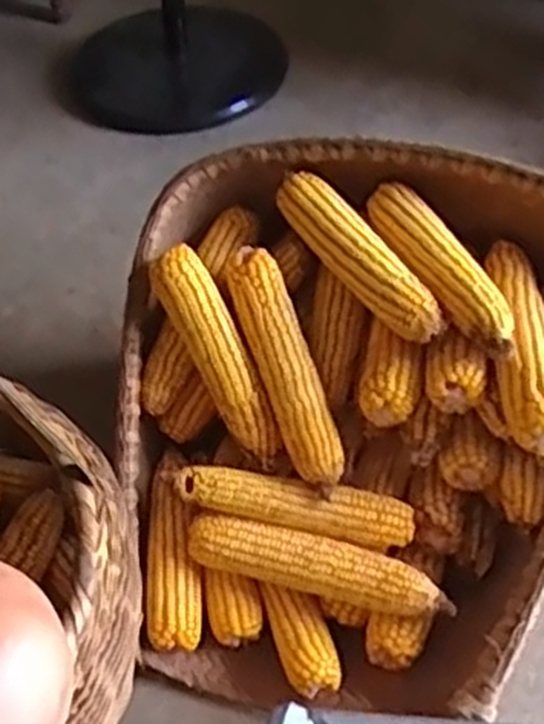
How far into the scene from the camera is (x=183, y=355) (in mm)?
879

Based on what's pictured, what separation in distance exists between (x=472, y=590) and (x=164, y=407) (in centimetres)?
32.6

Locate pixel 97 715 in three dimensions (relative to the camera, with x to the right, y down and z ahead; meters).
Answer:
(-0.120, 0.240, 0.601)

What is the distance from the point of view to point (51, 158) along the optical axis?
1.310 m

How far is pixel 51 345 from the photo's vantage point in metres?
1.126

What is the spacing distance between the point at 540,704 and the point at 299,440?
31.5cm

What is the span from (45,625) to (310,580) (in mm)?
431

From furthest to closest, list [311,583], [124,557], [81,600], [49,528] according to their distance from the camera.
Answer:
[311,583] > [49,528] > [124,557] > [81,600]

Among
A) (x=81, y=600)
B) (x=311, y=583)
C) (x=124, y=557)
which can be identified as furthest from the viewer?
(x=311, y=583)

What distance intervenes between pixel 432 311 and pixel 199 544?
0.962 ft

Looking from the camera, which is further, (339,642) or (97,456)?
(339,642)

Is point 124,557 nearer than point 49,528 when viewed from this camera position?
Yes

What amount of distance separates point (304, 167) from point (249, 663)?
0.470 m

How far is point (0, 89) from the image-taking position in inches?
54.00

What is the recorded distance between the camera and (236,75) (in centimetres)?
146.7

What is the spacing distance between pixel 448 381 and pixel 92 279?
0.554 meters

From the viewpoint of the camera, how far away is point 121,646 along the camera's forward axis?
61.7 cm

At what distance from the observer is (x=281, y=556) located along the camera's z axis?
817 millimetres

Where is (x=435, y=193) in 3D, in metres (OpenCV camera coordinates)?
(0.147, -0.157, 0.876)

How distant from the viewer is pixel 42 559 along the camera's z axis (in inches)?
28.40

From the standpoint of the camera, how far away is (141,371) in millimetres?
860

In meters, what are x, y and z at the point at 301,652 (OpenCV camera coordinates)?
(0.021, 0.257, 0.813)

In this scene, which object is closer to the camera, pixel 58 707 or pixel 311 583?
pixel 58 707
